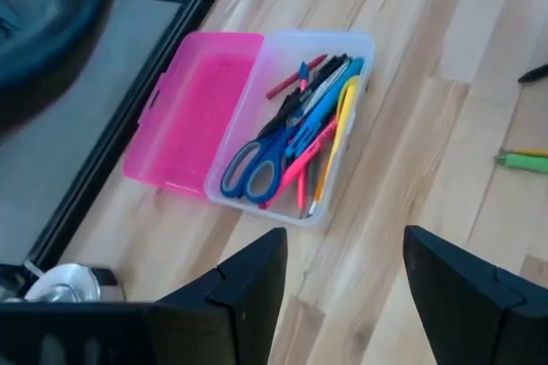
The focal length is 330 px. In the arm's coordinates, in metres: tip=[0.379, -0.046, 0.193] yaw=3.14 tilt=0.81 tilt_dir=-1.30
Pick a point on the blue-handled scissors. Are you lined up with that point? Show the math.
Blue-handled scissors: pixel (257, 184)
Going straight down, the gripper lands at: (392, 297)
Offset right in the image ≈ -0.128 m
Offset up in the image ≈ 0.117 m
Image right, in the arm's axes = (cos(yaw), sin(yaw)) = (cos(3.14), sin(3.14)) = (-1.000, 0.002)
Image up, in the arm's axes = (-sin(yaw), cos(yaw)) = (-0.002, -1.000)
Move = offset right * image right + offset up * image up = -0.128 * (-1.000, 0.002) + 0.117 * (-0.002, -1.000) = (0.128, -0.117) m
New position = tip + move = (0.379, -0.046) + (0.128, -0.117) = (0.507, -0.163) m
Distance to move = sqrt(0.128^2 + (-0.117)^2) = 0.173 m
Lined up (within 0.02 m)? 0.173 >= 0.02, so no
